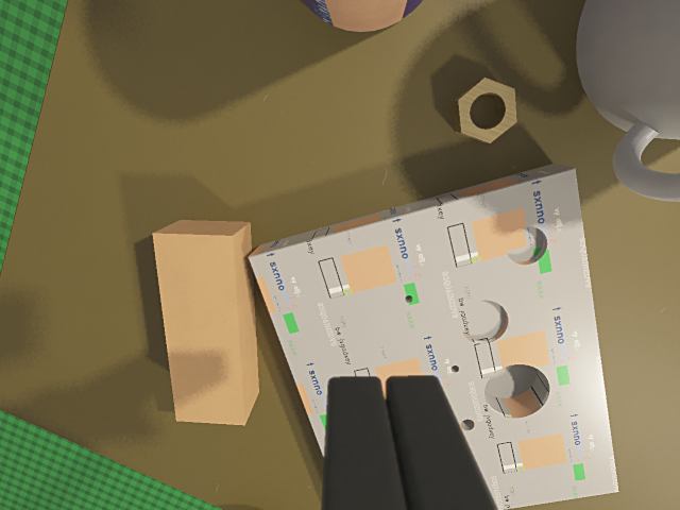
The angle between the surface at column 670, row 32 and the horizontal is 89 deg.
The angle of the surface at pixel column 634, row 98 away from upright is 1 deg.
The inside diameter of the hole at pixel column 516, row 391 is 1.4 inches.
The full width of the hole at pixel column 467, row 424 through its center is 0.3 inches.
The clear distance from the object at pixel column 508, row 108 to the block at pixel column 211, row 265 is 4.7 inches.
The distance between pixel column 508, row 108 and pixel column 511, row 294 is 3.6 inches.
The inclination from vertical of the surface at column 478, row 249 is 90 deg.
